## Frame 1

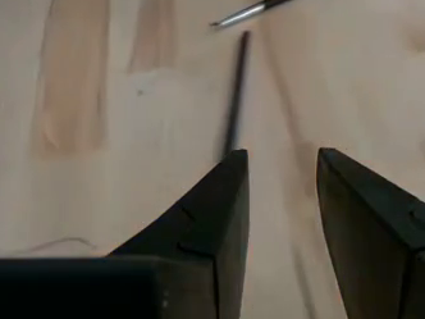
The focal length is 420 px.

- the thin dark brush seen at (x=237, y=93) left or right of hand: Left.
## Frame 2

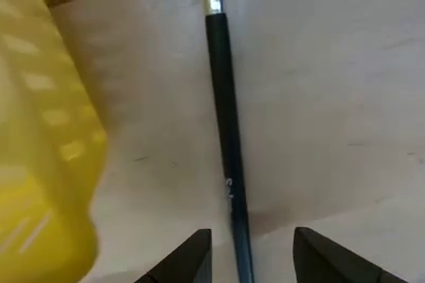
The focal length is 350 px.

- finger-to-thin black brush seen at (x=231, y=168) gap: 2.8 centimetres.
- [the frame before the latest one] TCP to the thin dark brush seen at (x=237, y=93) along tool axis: 13.3 centimetres.
